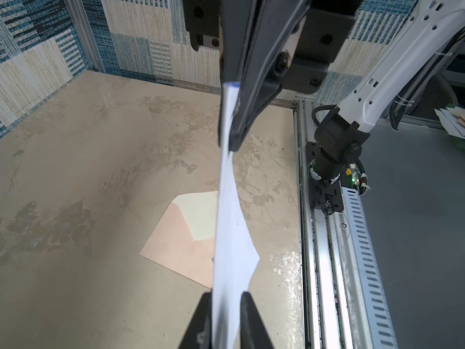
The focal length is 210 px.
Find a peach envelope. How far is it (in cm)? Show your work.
Location: (177, 241)
Opposite edges: (175, 272), (180, 195)
Span in pixels = √((180 - 175)² + (272 - 195)²) = 77 px
True span ≈ 14.5 cm
Distance = focal length · true span / span in pixels = 210 · 14.5 / 77 = 39.5 cm
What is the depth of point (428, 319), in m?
0.342
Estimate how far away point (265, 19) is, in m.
0.094
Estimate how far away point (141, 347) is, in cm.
29.2
